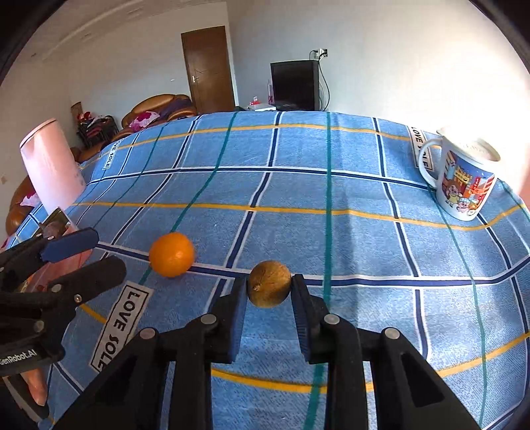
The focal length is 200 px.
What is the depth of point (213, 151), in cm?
29.0
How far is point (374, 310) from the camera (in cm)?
11.9
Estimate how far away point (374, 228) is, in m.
0.18
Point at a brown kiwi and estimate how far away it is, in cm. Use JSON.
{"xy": [269, 289], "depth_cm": 10.7}
